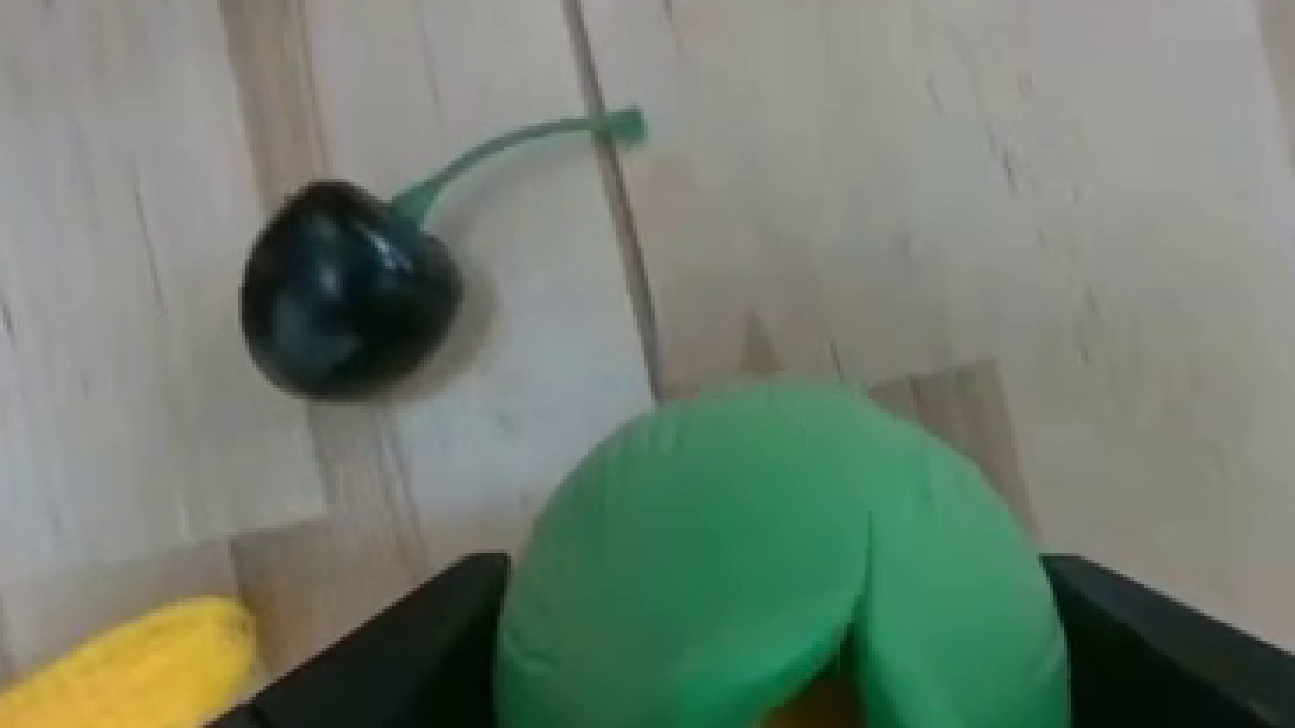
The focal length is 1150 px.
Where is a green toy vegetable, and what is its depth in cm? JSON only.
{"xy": [782, 554], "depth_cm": 8.0}
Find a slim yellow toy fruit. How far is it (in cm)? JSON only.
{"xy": [96, 712], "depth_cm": 13.3}
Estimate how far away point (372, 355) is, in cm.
12.9
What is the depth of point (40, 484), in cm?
14.5
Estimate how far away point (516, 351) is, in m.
0.146
